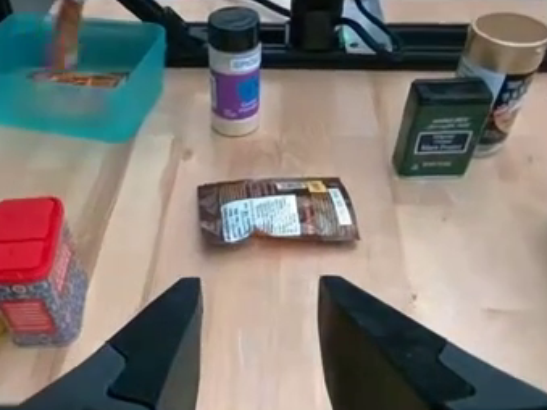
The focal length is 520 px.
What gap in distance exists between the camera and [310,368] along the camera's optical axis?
1.117ft

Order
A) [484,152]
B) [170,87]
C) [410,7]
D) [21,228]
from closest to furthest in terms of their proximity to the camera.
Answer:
[21,228] → [484,152] → [170,87] → [410,7]

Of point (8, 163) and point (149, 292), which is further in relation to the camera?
point (8, 163)

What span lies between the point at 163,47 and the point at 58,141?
14.3 cm

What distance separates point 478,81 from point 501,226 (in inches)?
4.58

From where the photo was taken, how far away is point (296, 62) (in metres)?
0.59

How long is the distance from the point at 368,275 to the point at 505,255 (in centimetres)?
10.6

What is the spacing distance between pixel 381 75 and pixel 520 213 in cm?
22.4

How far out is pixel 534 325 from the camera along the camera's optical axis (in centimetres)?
37.2

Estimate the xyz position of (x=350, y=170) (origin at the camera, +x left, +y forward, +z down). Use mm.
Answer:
(-67, 479, -31)

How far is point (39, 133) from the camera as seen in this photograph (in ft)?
1.66

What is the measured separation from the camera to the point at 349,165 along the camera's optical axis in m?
0.48

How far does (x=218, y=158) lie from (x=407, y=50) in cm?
25.8

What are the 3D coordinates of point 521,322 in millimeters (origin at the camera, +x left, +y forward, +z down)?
(-166, 373, 79)

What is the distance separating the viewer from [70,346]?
1.118 ft

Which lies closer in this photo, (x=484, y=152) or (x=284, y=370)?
(x=284, y=370)

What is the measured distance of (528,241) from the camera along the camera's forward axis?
0.43 meters

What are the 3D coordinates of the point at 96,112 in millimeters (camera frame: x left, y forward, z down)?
(169, 479, -88)

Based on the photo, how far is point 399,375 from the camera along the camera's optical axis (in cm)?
7.1

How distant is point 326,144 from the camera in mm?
503

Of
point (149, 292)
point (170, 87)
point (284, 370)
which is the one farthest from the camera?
point (170, 87)

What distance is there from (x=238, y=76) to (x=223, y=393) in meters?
0.27

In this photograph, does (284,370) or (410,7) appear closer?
(284,370)
